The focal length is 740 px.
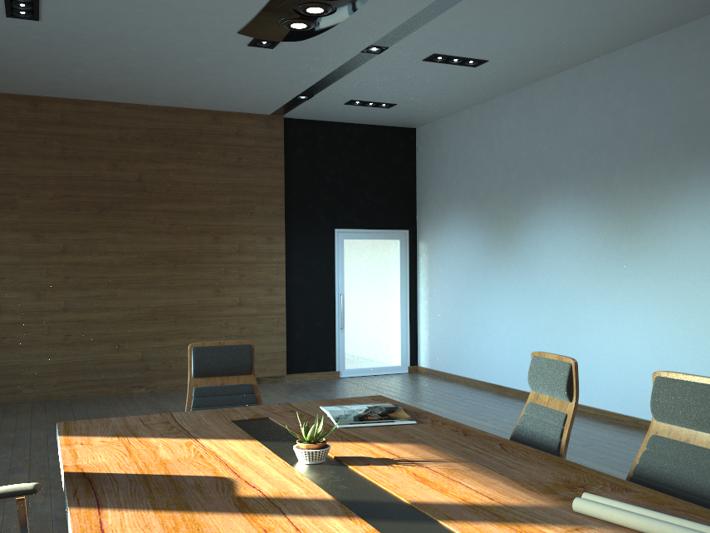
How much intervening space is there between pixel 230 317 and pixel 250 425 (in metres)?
6.51

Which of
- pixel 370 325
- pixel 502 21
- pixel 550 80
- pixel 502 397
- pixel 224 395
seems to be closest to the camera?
pixel 224 395

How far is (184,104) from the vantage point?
956 cm

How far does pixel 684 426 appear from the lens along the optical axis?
2.82 meters

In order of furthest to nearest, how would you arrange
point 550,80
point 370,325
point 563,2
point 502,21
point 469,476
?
point 370,325 → point 550,80 → point 502,21 → point 563,2 → point 469,476

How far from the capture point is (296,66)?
7.87 m

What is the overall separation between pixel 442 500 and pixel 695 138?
5.28 meters

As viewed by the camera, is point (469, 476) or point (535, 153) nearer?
point (469, 476)

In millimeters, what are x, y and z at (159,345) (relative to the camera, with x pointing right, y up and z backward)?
(-2542, -1029, -9593)

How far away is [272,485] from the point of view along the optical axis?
2.53 meters

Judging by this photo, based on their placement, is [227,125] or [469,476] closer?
[469,476]

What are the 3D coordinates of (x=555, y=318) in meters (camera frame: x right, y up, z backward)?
(2.25, -0.58, -8.22)

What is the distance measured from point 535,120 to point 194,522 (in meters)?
7.31

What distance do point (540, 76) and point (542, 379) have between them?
18.2ft

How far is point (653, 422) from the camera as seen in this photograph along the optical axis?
9.80ft

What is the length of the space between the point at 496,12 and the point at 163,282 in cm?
551

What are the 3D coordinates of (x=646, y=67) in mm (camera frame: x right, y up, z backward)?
(2761, 1879, -6985)

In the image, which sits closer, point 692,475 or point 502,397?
point 692,475

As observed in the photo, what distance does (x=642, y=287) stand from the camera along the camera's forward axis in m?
7.02

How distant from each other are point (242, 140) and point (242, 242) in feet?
4.55

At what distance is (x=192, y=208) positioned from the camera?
978 centimetres

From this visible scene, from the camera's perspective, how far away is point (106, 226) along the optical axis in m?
9.35

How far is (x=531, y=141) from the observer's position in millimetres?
8606
